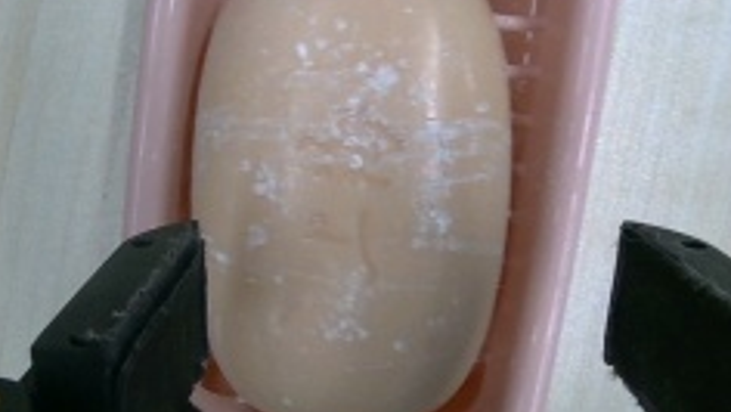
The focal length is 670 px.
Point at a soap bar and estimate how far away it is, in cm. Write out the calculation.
Pixel: (351, 150)
Edges: (193, 185), (509, 185)
Size in the image = 509 - 193 = 316 px
Real size ≈ 5.6 cm
Depth = focal length × real size / size in the image = 670 × 5.6 / 316 = 11.9 cm
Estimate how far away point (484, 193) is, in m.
0.12
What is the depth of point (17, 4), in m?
0.15
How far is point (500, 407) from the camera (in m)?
0.13
